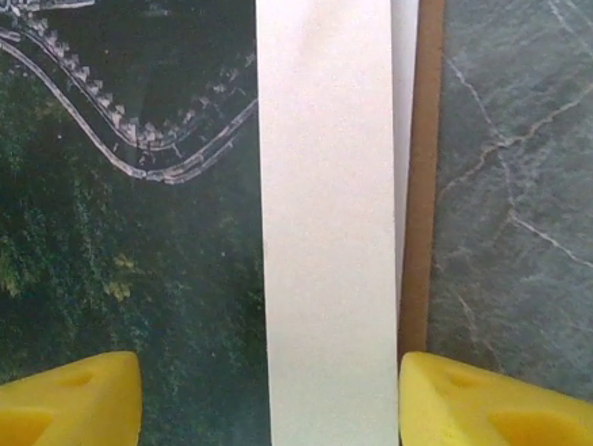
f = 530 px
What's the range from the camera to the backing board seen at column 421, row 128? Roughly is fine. 10 centimeters
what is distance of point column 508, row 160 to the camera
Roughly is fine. 9 centimeters
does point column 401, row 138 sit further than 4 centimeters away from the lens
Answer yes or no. yes
